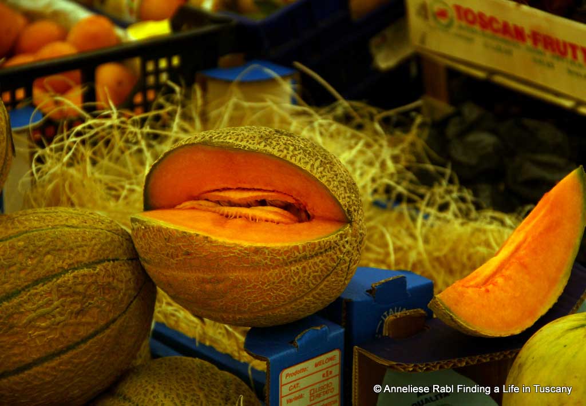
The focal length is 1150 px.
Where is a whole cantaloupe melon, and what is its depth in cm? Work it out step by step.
Location: (250, 227)
Endpoints: (133, 216), (363, 235)
Apparent span = √((363 - 133)² + (235 - 216)²) = 231 px
Actual span ≈ 16.5 cm
Depth = focal length × actual span / apparent span = 1150 × 16.5 / 231 = 82.1 cm
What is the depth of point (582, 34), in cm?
113.8
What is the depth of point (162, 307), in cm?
104.8
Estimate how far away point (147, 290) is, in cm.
87.6
